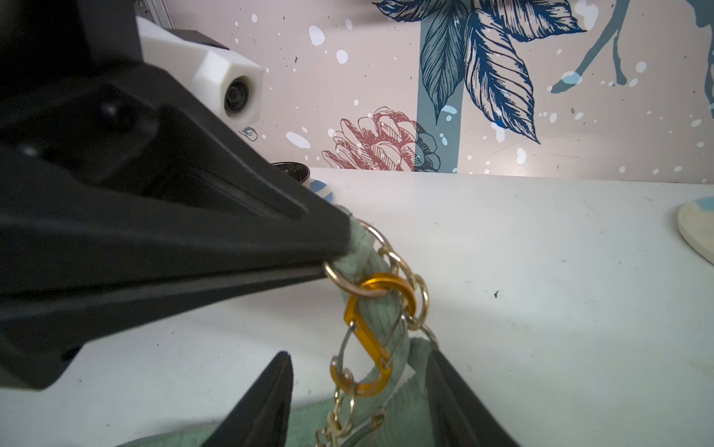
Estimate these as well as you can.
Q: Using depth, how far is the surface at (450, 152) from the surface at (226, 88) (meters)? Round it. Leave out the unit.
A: 0.48
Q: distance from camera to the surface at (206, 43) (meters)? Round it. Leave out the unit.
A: 0.12
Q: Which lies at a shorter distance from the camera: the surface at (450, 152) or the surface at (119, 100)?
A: surface at (119, 100)
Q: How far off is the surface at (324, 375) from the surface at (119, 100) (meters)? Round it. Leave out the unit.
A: 0.21
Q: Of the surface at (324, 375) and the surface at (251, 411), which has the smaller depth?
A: surface at (251, 411)
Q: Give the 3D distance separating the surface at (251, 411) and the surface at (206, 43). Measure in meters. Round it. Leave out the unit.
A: 0.14
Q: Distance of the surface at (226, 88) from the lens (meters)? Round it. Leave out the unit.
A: 0.12
